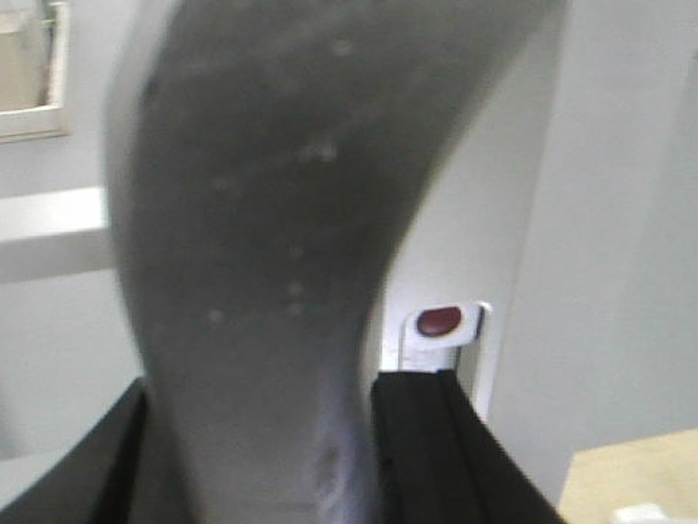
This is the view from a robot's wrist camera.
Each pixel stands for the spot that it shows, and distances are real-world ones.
As the crow flies, the spot at <433, 482> to the spot at <216, 243> is 4 centimetres.
Along the camera's viewing axis, the spot at <433, 482> is 8 centimetres out.
The spot at <284, 446> is at a depth of 8 centimetres.
The distance from the camera to the spot at <41, 507> comes out to 8 centimetres.
A straight line from the spot at <255, 120> to the spot at <284, 446> would be 4 centimetres long.
Of the spot at <255, 120> and the spot at <277, 437>, nearest the camera position is the spot at <255, 120>.
